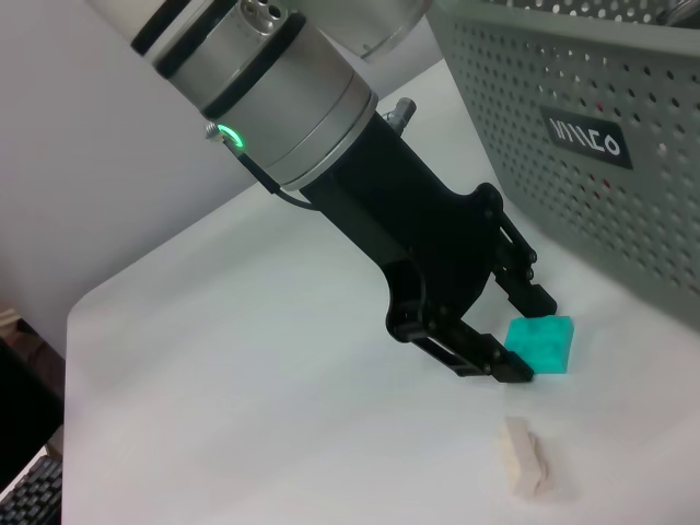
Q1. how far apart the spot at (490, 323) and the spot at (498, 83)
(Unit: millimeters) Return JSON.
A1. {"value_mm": 132}

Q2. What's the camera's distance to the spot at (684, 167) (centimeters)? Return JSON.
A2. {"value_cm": 23.9}

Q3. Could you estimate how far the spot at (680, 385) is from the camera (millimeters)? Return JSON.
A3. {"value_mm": 294}

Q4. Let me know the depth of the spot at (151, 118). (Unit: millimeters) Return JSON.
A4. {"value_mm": 656}

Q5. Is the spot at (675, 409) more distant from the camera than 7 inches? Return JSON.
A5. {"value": true}

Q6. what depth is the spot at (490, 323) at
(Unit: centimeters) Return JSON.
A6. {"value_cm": 37.9}

